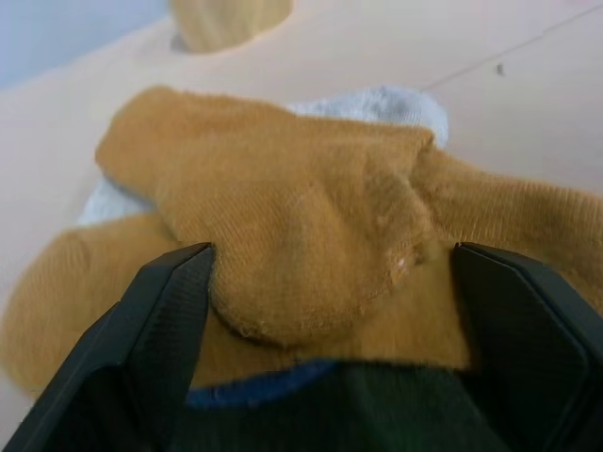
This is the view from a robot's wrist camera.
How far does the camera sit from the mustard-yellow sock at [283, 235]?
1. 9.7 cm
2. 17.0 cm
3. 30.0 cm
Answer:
1
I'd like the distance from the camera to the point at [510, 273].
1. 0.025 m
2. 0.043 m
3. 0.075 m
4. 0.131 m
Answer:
3
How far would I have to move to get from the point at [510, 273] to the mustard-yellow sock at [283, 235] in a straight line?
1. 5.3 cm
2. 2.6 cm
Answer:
1
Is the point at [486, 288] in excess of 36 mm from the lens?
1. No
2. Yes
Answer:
2
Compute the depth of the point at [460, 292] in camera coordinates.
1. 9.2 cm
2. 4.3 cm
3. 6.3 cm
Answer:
1
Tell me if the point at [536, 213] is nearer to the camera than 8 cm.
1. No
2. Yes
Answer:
1
